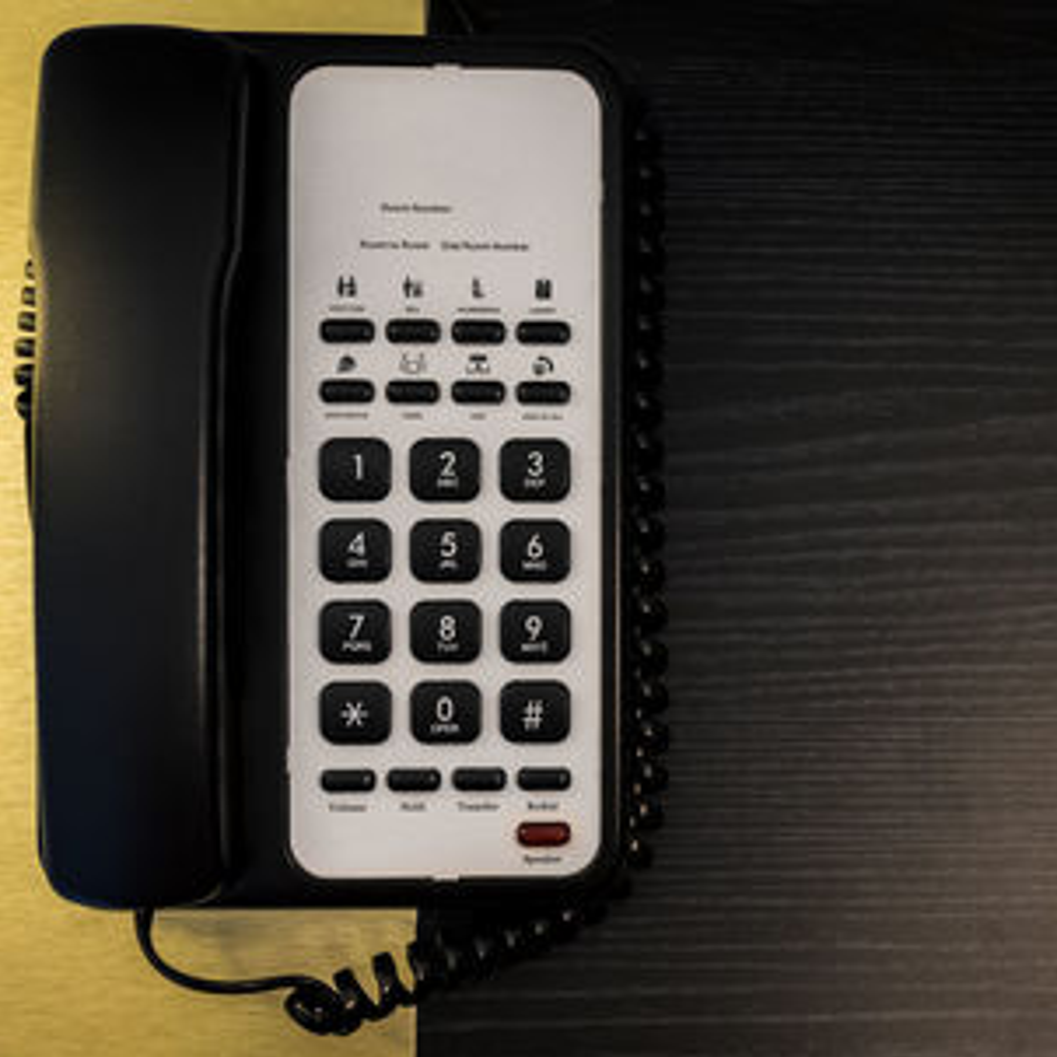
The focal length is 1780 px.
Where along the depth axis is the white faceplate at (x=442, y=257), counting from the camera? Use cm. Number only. 44.7
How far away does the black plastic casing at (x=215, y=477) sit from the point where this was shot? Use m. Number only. 0.427
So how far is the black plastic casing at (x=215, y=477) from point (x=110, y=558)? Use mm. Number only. 31
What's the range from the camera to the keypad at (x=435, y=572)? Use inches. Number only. 17.3
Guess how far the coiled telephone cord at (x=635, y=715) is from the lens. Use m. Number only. 0.464
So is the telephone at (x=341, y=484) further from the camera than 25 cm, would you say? Yes.
